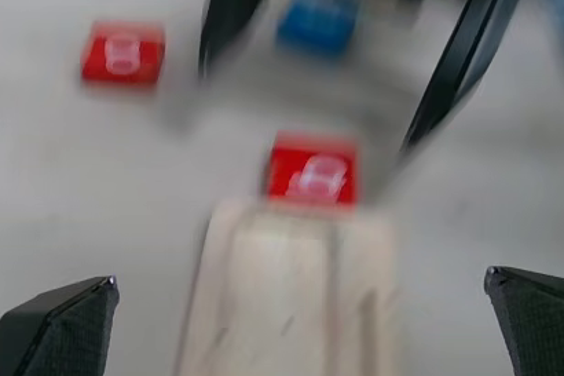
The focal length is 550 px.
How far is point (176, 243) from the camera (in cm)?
17.5
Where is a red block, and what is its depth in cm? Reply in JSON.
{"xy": [123, 54], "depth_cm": 21.6}
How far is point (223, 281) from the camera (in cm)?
16.5
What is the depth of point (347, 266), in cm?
17.0
